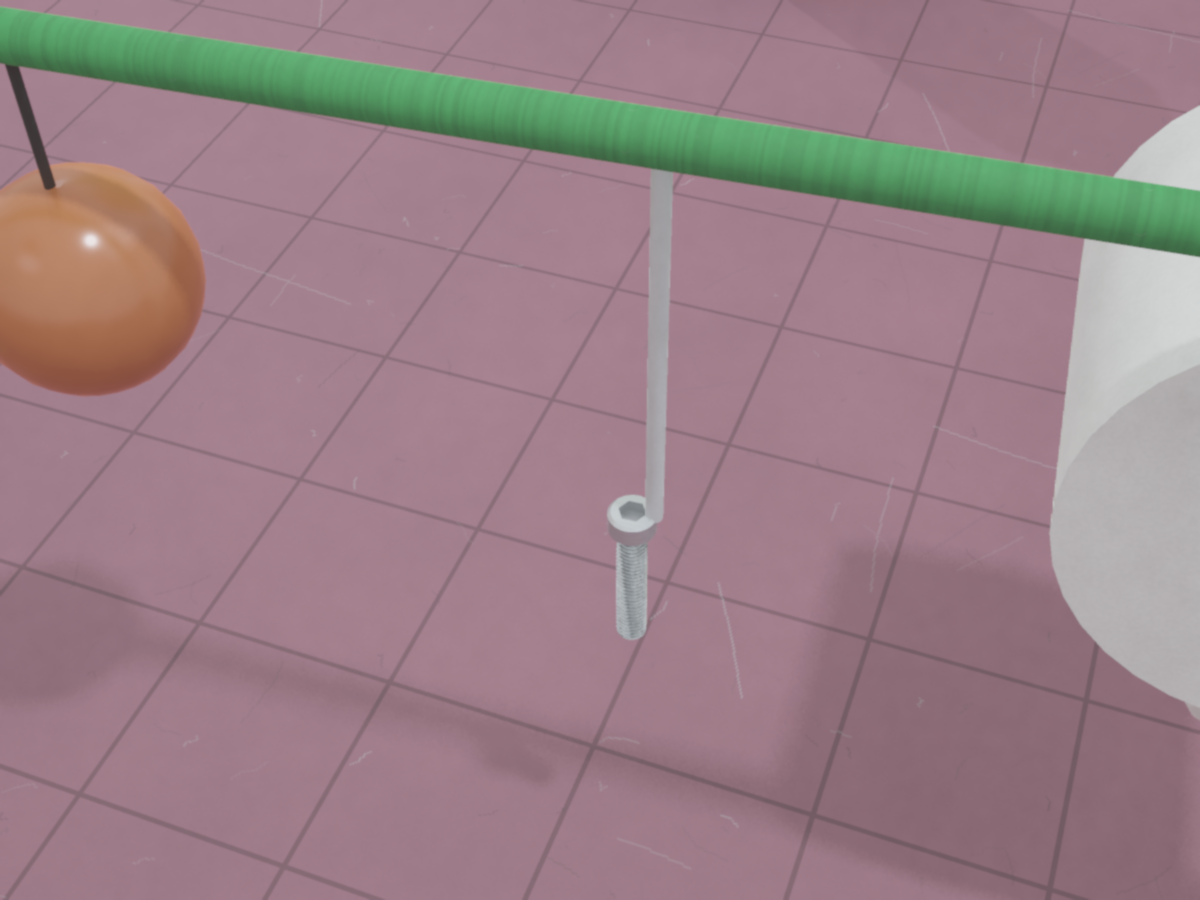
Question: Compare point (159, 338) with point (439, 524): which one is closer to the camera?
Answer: Point (159, 338)

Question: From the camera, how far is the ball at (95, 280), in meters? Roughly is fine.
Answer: 0.27 meters

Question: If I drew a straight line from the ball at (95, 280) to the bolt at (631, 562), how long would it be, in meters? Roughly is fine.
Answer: 0.11 meters

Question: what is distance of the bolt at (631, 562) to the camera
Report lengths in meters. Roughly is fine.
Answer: 0.29 meters

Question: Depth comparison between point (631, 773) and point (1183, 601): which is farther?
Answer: Point (631, 773)

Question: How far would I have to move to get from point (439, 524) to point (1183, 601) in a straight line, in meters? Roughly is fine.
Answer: 0.22 meters

